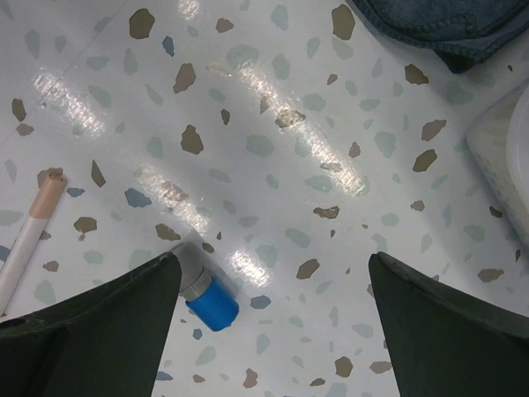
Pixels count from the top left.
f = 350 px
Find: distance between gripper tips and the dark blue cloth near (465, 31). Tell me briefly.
7.1in from the fingertips.
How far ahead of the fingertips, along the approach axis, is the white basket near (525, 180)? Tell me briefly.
1.2in ahead.
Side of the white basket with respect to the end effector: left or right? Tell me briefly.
Hmm, right.
